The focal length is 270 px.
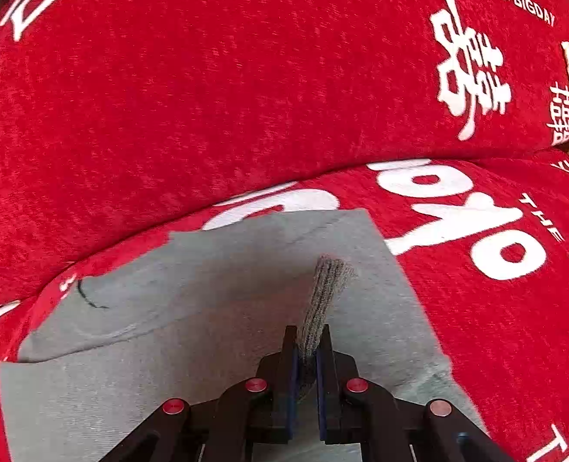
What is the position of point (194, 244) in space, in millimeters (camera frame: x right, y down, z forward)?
(-83, 11, 236)

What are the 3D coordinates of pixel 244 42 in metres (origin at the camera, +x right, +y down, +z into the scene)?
(-0.035, -0.151, 0.172)

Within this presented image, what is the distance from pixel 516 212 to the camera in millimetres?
244

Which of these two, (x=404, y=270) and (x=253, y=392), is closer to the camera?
(x=253, y=392)

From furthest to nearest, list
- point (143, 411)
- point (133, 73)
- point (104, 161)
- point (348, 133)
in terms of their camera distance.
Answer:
1. point (348, 133)
2. point (104, 161)
3. point (133, 73)
4. point (143, 411)

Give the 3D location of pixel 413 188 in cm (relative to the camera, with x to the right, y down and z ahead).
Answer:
(14.5, -5.2, 27.7)

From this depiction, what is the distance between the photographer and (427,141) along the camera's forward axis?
276 mm

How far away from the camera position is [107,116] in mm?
168

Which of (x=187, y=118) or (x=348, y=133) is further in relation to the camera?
(x=348, y=133)

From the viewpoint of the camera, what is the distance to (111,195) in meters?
0.210

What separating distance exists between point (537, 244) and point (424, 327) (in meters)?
0.212

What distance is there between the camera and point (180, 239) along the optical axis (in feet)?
0.796

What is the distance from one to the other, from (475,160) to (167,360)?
0.459m

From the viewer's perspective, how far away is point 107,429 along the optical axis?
0.401 feet

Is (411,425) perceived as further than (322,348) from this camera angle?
No

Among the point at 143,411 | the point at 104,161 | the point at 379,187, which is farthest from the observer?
the point at 379,187

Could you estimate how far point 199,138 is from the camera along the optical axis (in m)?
0.210

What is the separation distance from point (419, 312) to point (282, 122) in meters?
0.187

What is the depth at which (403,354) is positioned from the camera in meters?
0.130

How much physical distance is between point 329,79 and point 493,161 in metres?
0.317

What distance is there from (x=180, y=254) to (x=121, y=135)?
4.72 inches

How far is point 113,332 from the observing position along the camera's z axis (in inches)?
7.20

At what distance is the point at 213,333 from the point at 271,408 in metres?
0.115
